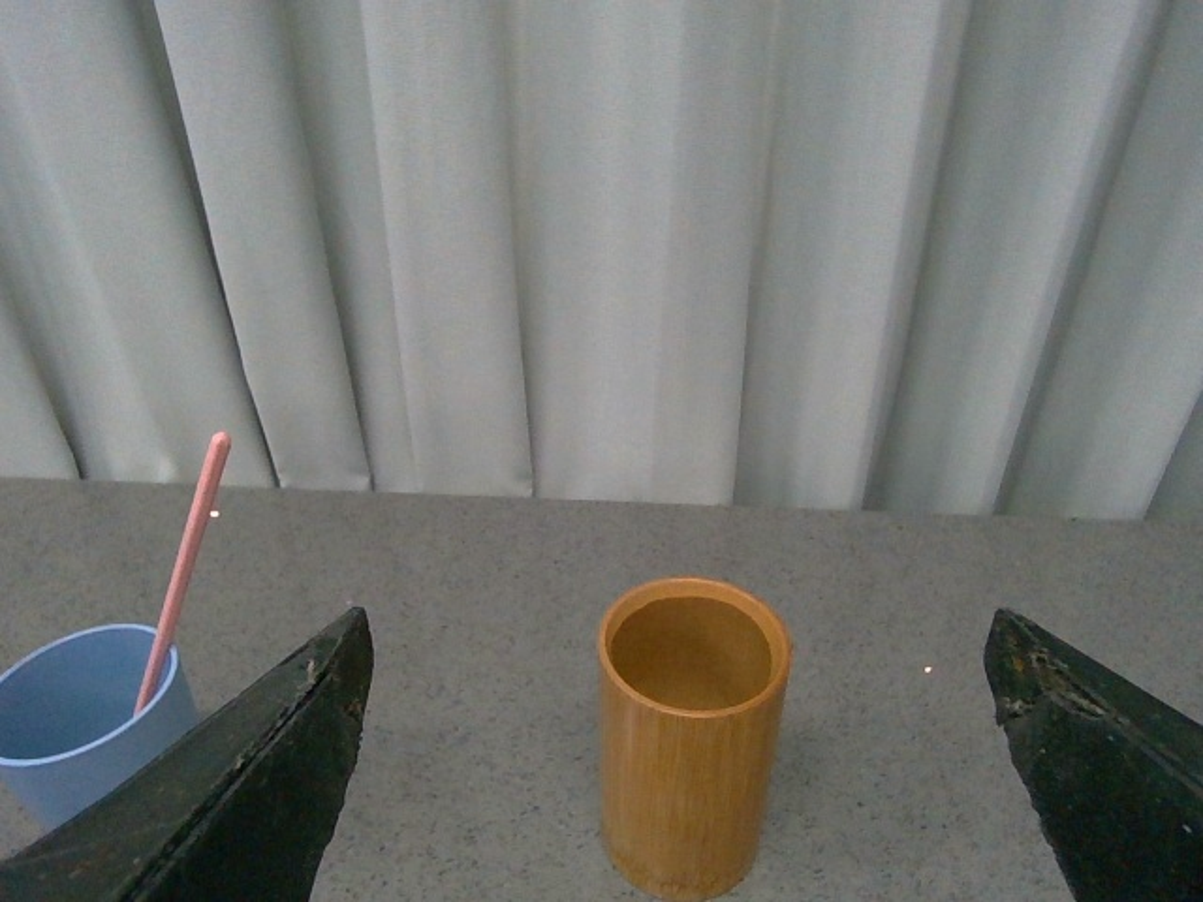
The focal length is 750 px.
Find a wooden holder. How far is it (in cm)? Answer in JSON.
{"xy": [690, 649], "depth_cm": 34.9}
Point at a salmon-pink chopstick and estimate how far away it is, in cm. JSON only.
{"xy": [218, 450], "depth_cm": 28.2}
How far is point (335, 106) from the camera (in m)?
0.503
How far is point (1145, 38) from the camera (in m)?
0.458
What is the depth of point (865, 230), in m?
0.517
